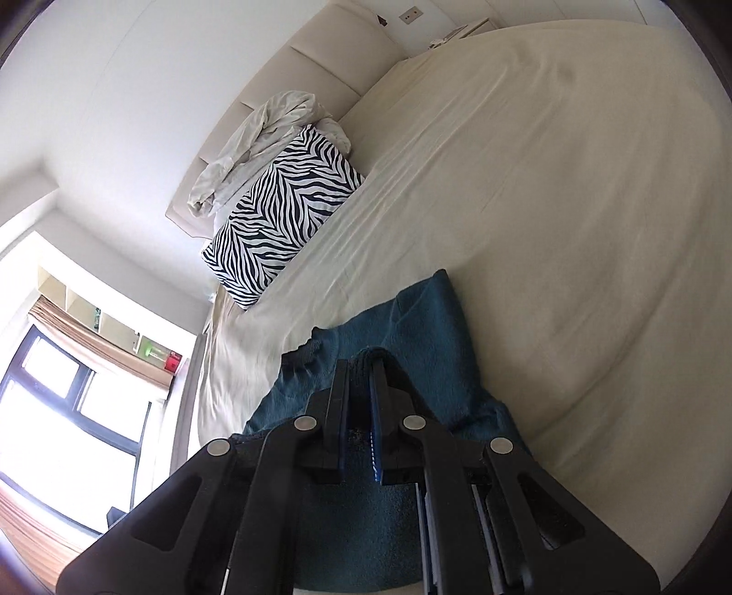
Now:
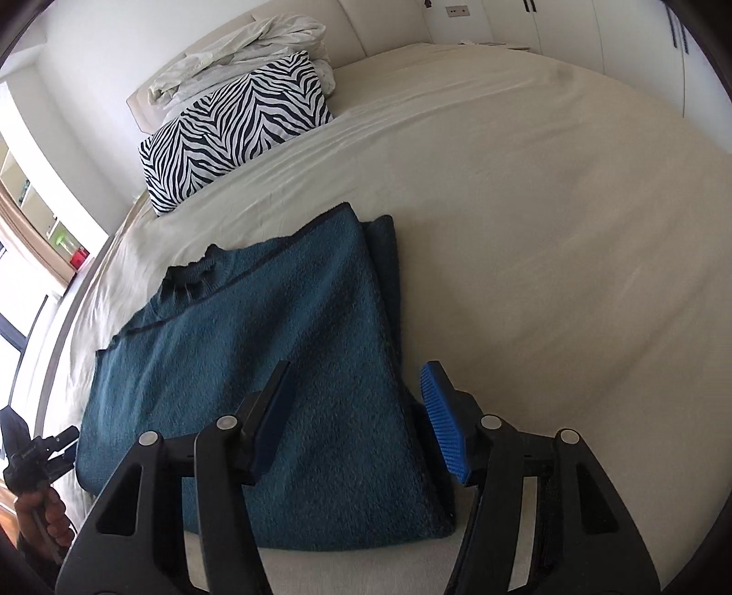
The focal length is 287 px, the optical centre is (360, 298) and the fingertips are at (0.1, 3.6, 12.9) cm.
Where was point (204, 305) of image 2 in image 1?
[324, 377]
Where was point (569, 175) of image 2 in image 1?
[564, 168]
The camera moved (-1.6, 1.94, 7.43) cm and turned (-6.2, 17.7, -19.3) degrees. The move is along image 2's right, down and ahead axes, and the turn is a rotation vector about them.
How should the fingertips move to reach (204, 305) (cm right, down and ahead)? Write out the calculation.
In image 1: (324, 377)
Lens distortion: too large to triangulate
Depth by eye: about 26.6 cm
Right of the camera: about -16.1 cm
Down from the camera: about 0.7 cm
From the fingertips = (right, down, depth) - fingertips = (-16.1, 0.7, 26.6) - (0.1, 3.6, 12.9) = (-16.2, -2.9, 13.7) cm
If I closed now, would that point be between the fingertips? no
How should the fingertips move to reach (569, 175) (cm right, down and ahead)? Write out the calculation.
In image 1: (564, 168)
Lens distortion: too large to triangulate
Depth by eye: about 20.2 cm
Right of the camera: about 20.2 cm
Down from the camera: about -11.9 cm
From the fingertips = (right, down, depth) - fingertips = (20.2, -11.9, 20.2) - (0.1, 3.6, 12.9) = (20.1, -15.5, 7.3) cm
If I closed now, would that point be between the fingertips? no
